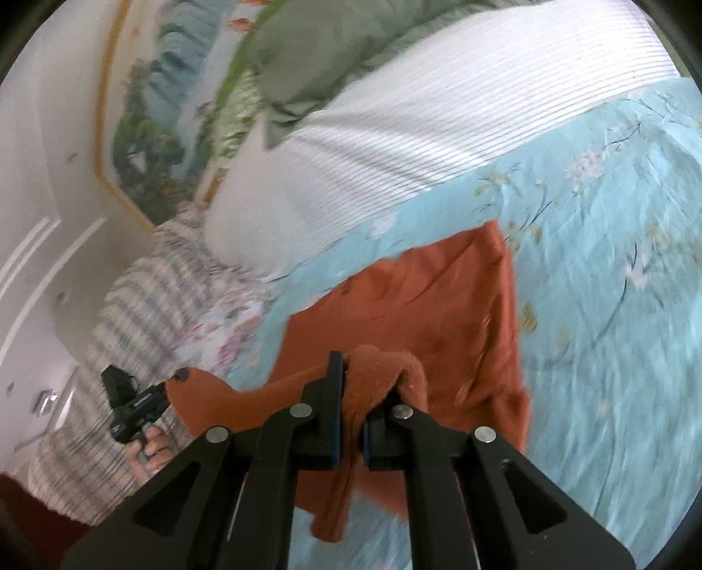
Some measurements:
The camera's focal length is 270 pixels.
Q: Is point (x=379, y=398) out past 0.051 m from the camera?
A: yep
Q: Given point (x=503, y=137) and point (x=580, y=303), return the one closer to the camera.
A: Between point (x=503, y=137) and point (x=580, y=303), the one that comes first in depth is point (x=580, y=303).
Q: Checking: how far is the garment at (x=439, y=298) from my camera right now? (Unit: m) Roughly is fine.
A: Measured from the camera, the garment at (x=439, y=298) is 0.31 m away.
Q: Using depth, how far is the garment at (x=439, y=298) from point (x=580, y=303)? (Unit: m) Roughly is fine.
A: Measured in 3D, the distance from the garment at (x=439, y=298) to point (x=580, y=303) is 0.17 m.
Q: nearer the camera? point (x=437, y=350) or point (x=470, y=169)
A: In this photo, of point (x=437, y=350) and point (x=470, y=169), the one closer to the camera is point (x=437, y=350).
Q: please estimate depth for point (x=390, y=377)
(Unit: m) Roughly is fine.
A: The camera sees point (x=390, y=377) at a depth of 0.09 m.
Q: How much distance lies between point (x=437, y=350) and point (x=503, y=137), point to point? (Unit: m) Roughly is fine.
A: The 3D distance between point (x=437, y=350) and point (x=503, y=137) comes to 0.37 m.
